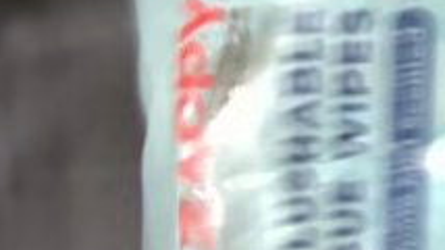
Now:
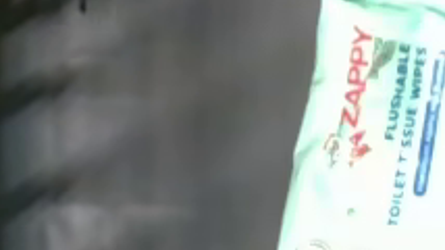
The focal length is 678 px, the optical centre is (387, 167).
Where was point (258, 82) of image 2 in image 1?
hidden
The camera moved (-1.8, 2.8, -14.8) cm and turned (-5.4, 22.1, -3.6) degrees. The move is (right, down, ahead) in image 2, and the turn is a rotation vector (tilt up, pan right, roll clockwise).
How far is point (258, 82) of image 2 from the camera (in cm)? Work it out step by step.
In image 1: hidden, so can't triangulate
Depth ≈ 24.5 cm
